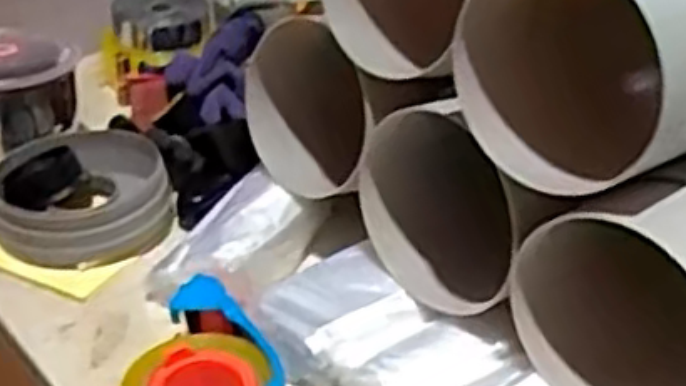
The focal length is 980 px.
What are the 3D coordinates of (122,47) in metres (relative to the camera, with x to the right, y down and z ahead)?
(-0.245, -0.163, 1.098)

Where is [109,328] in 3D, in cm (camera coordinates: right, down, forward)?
(-18.4, 10.7, 78.4)

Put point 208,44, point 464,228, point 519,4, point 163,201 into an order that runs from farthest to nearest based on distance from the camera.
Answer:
point 208,44, point 163,201, point 464,228, point 519,4

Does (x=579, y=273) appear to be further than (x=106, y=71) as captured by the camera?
No

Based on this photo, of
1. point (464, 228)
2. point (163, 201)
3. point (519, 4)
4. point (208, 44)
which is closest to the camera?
point (519, 4)

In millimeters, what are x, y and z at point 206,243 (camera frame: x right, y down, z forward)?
(-112, 41, 808)

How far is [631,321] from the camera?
681 mm

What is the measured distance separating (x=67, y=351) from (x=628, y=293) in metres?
0.425

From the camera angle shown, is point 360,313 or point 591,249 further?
point 360,313

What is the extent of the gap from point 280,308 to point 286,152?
0.235 metres

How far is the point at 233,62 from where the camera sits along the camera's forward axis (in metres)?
1.023

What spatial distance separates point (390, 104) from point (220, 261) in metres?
0.183

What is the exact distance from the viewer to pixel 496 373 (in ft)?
2.298

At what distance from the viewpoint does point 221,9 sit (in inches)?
42.48

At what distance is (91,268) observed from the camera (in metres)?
0.853

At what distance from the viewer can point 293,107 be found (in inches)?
36.84

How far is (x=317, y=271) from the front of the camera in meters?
0.803

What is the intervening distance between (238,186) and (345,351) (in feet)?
0.746

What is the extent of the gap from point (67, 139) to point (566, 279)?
1.673 feet

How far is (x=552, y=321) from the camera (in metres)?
0.688

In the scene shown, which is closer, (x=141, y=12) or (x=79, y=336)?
(x=79, y=336)

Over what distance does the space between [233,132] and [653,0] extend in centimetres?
47.0

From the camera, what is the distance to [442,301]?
0.748m
